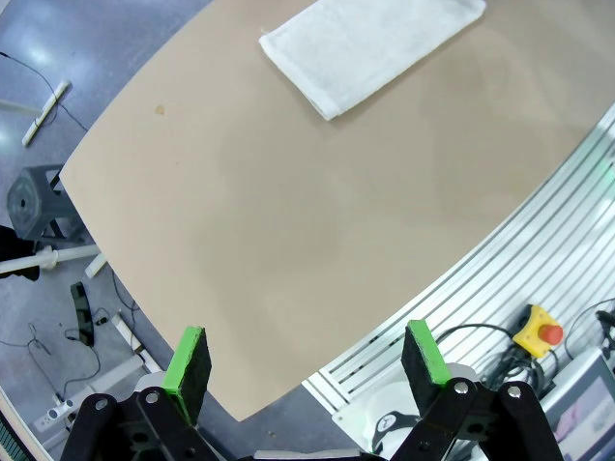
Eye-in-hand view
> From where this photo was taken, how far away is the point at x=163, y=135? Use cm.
54.0
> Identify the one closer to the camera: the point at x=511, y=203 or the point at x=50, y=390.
point at x=511, y=203
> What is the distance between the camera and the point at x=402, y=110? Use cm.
48.2
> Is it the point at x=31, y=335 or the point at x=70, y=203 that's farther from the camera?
point at x=31, y=335
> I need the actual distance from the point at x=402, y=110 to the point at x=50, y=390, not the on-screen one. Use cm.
260.1
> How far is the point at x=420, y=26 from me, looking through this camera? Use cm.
46.8
